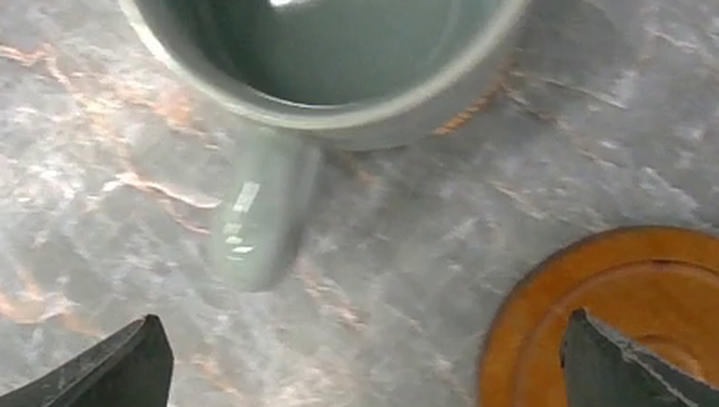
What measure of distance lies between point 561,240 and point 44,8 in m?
0.182

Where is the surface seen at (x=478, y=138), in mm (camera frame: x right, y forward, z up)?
(38, 250, 20)

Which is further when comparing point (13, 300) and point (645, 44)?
point (13, 300)

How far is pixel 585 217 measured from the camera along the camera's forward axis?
9.82 inches

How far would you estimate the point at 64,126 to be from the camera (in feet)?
0.853

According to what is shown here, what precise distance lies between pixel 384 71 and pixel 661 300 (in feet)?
0.366

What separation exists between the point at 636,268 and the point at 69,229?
0.602 ft

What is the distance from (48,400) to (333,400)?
0.552 ft

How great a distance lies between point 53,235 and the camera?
263mm

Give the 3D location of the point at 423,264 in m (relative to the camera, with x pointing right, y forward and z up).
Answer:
(0.021, 0.255, -0.020)

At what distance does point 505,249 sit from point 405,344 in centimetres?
4.5

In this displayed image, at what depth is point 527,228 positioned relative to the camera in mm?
251

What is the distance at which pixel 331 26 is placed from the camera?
0.797 feet

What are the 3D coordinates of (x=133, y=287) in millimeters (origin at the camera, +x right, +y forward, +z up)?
(-75, 263, -28)

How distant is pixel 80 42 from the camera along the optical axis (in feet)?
0.844

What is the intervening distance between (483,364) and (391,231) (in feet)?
0.169

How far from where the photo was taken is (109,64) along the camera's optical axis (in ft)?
0.843

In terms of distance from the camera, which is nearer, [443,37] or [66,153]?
[443,37]

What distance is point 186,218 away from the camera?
10.21 inches

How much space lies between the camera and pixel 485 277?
25.3 centimetres
